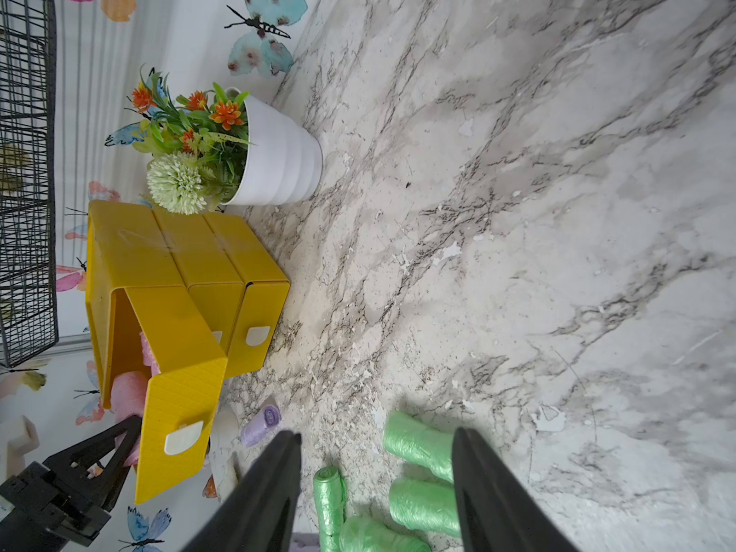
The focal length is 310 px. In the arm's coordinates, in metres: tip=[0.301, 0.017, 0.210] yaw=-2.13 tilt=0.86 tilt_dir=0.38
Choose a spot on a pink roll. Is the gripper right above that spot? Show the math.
Pink roll: pixel (131, 384)
Where the gripper would land: (547, 343)
Error right in the image: about -0.413 m
Error up in the image: about -0.079 m
Image right, in the arm's axes = (cos(yaw), sin(yaw)) = (cos(-2.13), sin(-2.13)) = (-0.531, -0.848)
Image up, in the arm's axes = (-sin(yaw), cos(yaw)) = (0.848, -0.531)
Move = error right * image right + error up * image up = -0.413 * (-0.531, -0.848) + (-0.079) * (0.848, -0.531) = (0.152, 0.392) m
Target = tip + move = (0.301, 0.017) + (0.152, 0.392) = (0.453, 0.409) m
Length of the move = sqrt(0.152^2 + 0.392^2) = 0.420 m
Lined up (within 0.02 m)? 0.420 >= 0.02, so no
